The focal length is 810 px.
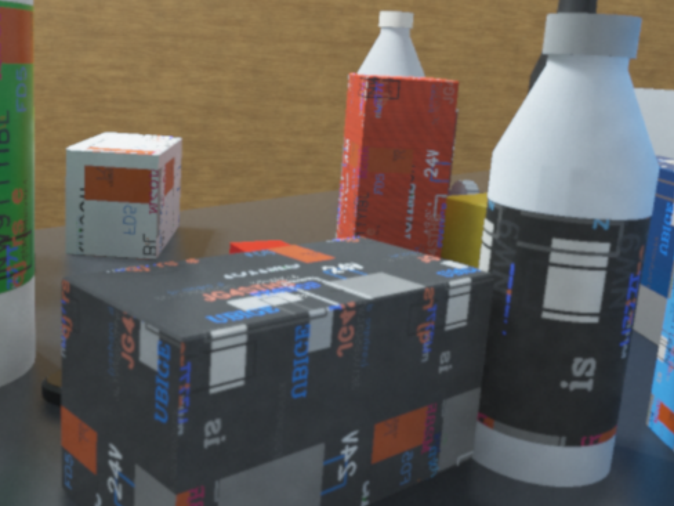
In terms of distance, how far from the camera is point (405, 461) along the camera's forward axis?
27.5 cm

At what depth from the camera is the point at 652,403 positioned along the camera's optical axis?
34.6 cm

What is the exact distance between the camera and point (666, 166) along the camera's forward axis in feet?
1.524

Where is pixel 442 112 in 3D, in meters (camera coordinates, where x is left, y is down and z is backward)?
(-0.073, -0.098, -0.574)

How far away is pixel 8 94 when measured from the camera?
0.307 metres

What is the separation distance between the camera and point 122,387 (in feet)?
0.726

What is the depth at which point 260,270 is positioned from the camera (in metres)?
0.267

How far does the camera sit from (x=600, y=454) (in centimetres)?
29.6

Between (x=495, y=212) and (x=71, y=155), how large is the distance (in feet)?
1.104

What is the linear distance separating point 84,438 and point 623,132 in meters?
0.196

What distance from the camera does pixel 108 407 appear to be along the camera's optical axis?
0.749 ft

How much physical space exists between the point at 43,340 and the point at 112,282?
166 mm

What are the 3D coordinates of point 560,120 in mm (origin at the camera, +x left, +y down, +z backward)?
(-73, -43, -273)

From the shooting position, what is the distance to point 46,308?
1.409 feet

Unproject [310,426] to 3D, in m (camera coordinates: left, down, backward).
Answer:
(0.008, 0.050, -0.237)

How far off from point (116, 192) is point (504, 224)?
0.326 m
